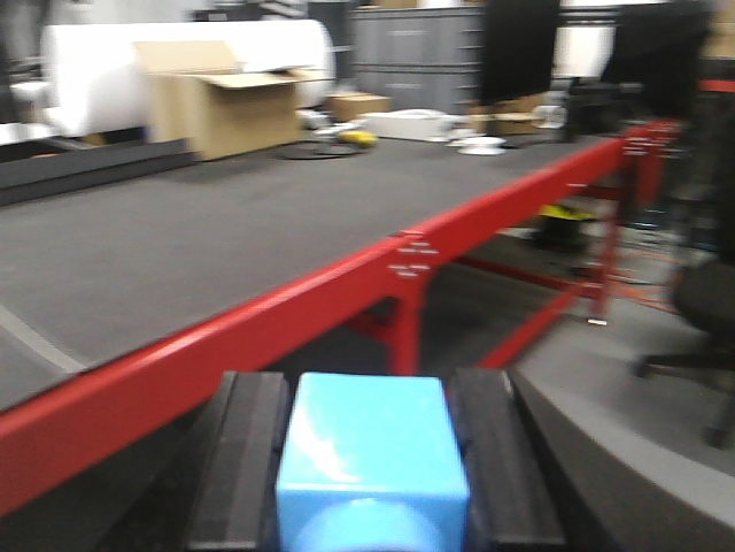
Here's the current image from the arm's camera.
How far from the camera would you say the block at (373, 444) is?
9.7 cm
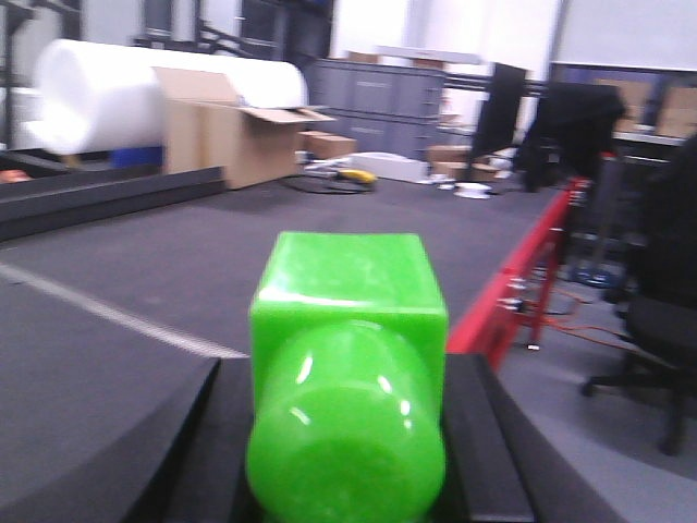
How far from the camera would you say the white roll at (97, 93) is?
158.8 cm
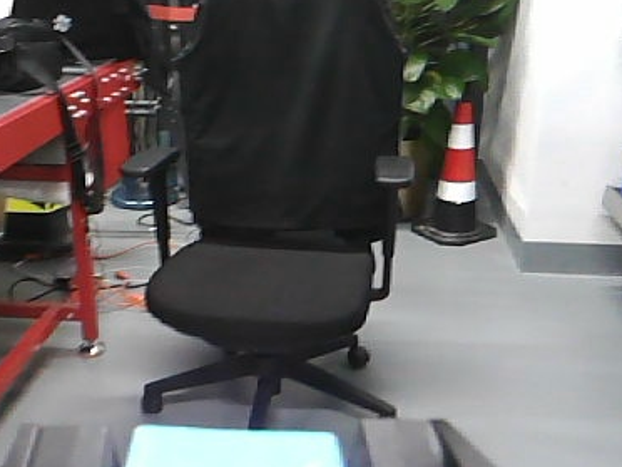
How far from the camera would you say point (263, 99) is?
197.4 cm
